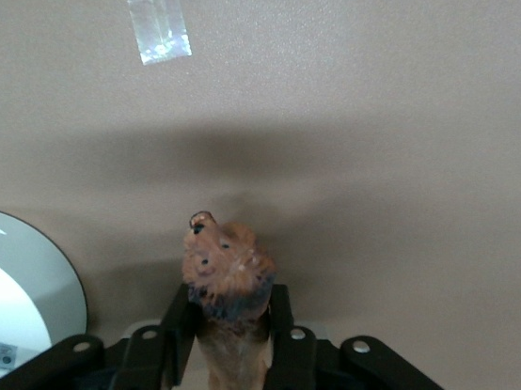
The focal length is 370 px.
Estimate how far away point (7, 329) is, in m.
0.162
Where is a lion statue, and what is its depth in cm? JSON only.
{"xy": [227, 268], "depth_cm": 13.3}
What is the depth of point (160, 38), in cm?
17.1
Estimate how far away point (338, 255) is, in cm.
19.7
